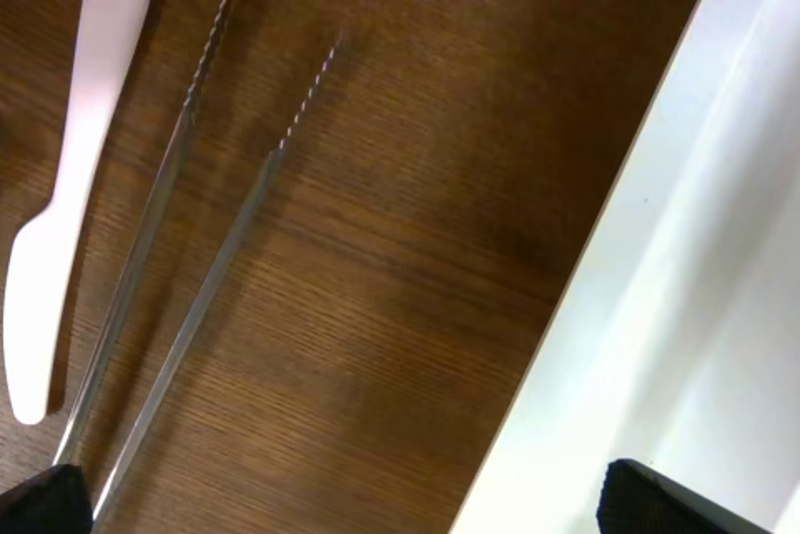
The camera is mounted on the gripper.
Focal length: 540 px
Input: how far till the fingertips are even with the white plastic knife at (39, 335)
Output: Approx. 101 millimeters.
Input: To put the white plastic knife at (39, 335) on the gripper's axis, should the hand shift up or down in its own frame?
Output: Down.
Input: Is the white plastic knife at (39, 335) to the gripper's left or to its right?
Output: Left.
